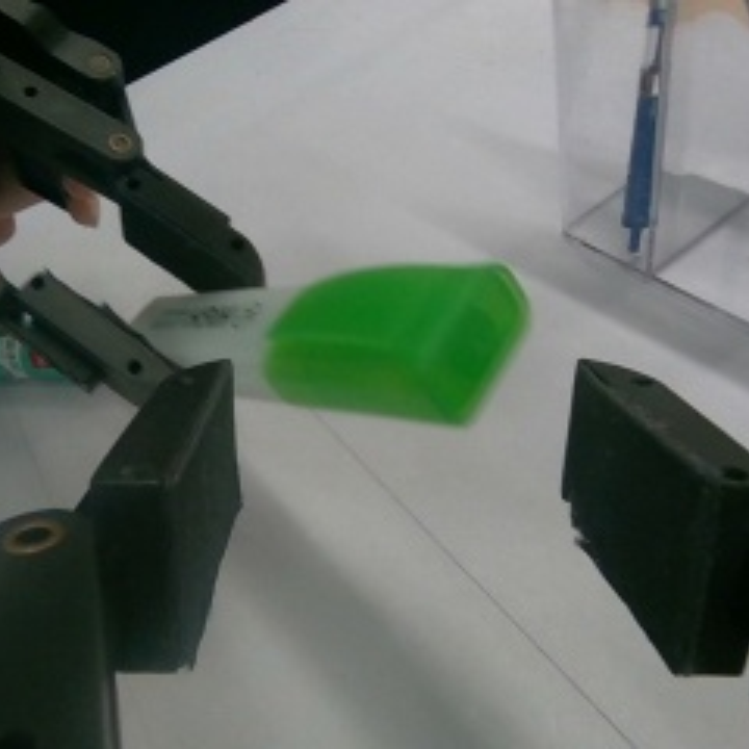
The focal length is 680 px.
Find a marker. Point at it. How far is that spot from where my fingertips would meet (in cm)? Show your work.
Where the fingertips would meet: at (395, 413), depth ~ 11.2 cm
Marker: at (385, 341), depth ~ 9.9 cm
Forward = object depth - fingertip depth = 9.9 - 11.2 = -1.3 cm
Right of the fingertips ~ -0.2 cm
Down from the fingertips ~ -1.1 cm
Straight-line distance = sqrt(forward**2 + right**2 + down**2) = sqrt((-1.3)**2 + (-0.2)**2 + (-1.1)**2) = 1.7 cm
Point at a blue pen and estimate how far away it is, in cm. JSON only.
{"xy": [638, 191], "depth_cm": 21.7}
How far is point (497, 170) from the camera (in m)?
0.305
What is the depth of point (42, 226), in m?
0.381
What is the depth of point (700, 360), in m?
0.210
